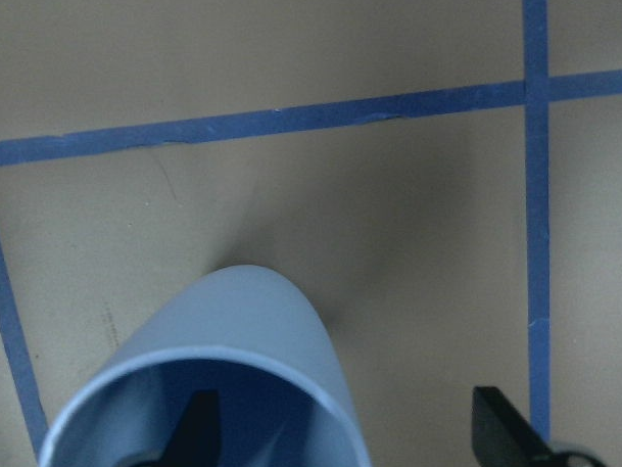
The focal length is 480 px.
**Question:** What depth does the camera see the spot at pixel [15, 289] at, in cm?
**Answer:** The depth is 20.3 cm.

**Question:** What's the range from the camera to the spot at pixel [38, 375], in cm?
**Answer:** About 21.2 cm.

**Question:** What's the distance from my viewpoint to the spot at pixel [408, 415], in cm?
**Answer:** Roughly 22.2 cm from the viewpoint.

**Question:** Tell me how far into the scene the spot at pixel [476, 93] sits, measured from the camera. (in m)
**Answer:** The depth is 0.191 m.

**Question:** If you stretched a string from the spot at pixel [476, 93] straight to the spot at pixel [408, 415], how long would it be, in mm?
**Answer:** Close to 146 mm.

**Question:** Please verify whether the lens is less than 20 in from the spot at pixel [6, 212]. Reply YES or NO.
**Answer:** YES

